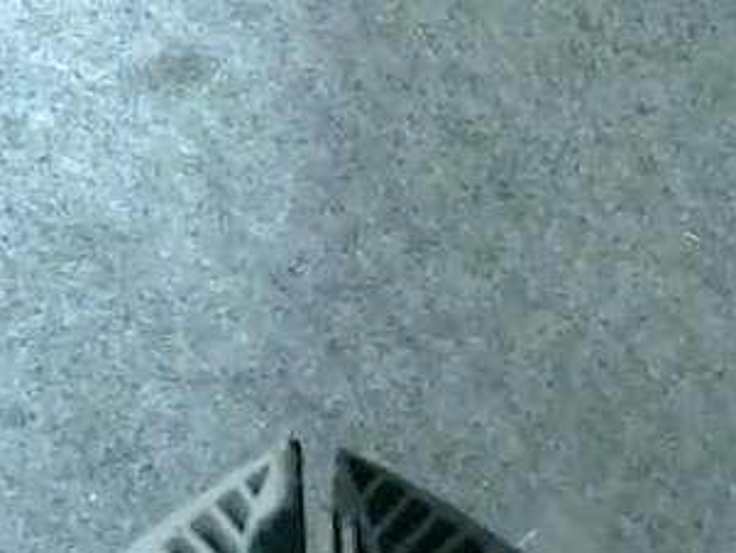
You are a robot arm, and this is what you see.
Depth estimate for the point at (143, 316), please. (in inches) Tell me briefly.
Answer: The range from the camera to the point at (143, 316) is 12.2 inches.
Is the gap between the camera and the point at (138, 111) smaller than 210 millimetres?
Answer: no
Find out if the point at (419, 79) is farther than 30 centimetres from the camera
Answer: yes
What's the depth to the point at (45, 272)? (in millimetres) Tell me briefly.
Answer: In camera coordinates, the point at (45, 272) has a depth of 305 millimetres.
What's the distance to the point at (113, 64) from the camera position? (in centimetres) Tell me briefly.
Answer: The point at (113, 64) is at a depth of 34.0 centimetres.
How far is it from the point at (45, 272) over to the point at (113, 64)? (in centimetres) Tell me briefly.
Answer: The point at (45, 272) and the point at (113, 64) are 7.2 centimetres apart.
